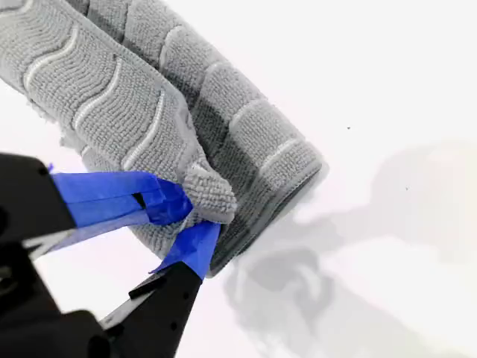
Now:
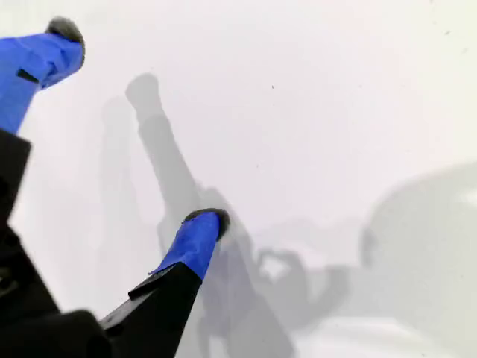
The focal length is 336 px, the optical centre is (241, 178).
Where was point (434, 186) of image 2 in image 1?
out of view
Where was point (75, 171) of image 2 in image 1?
[222, 285]
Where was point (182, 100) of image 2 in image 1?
[316, 205]
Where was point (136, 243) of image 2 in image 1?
[300, 320]
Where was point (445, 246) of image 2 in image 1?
out of view
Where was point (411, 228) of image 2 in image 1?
out of view
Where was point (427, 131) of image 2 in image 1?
out of view
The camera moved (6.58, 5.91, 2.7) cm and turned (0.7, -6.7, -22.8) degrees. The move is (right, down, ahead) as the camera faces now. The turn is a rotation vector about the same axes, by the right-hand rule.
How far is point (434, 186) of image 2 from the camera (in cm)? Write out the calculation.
In image 1: out of view, so can't triangulate
Depth ~ 9.4 cm
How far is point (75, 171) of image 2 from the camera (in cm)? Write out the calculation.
In image 1: (222, 285)
Lens distortion: small
Corrected for the turn = (222, 285) rotated by (-0.7, 6.7, 22.8) degrees = (220, 281)
Shift in x = 220 - 75 = 145 px
Pixels from centre = 220 - 241 = -21 px
Depth = (focal length * move right - pixels from centre * move ahead) / shift = (336 * 6.58 - (-21) * 2.7) / 145 = (2210.88 - (-56.7)) / 145 = 2267.58 / 145 = 15.6 cm
